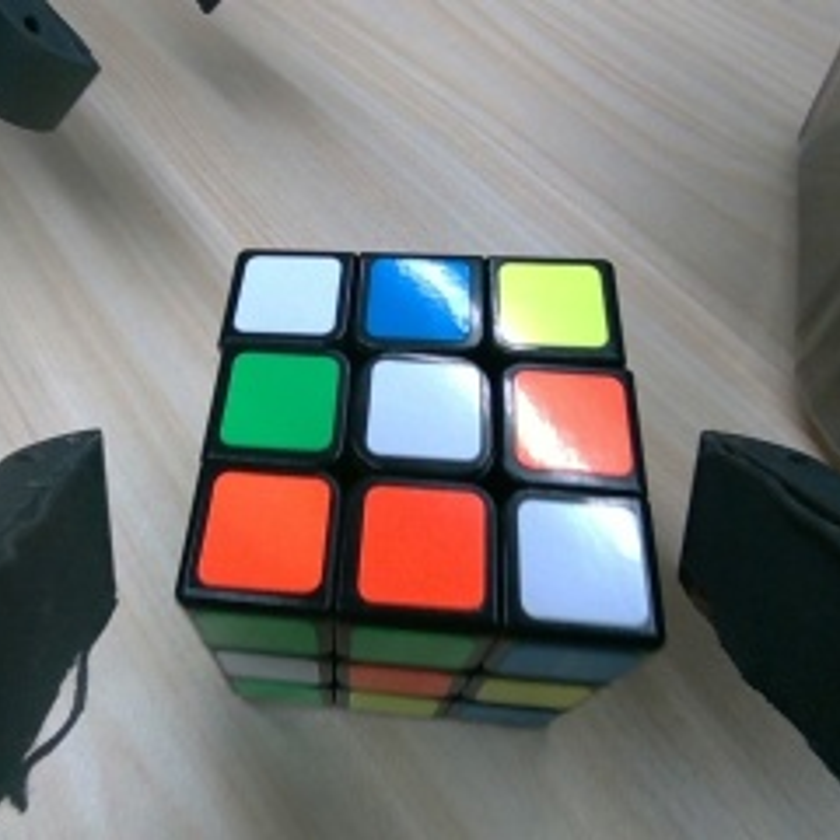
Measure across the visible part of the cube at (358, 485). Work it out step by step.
True span ≈ 4.7 cm
Edges: (200, 480), (644, 494)
Span in the image = sqrt((644 - 200)^2 + (494 - 480)^2) = 444 px
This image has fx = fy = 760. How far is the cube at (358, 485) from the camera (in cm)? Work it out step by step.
Distance from the camera = focal length * true span / span in the image = 760 * 4.7 / 444 = 8.0 cm
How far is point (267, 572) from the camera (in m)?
0.078
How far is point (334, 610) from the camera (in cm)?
7.5
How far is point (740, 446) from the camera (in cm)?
8.6
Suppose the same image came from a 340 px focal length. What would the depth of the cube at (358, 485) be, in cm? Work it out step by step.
Distance from the camera = focal length * true span / span in the image = 340 * 4.7 / 444 = 3.6 cm
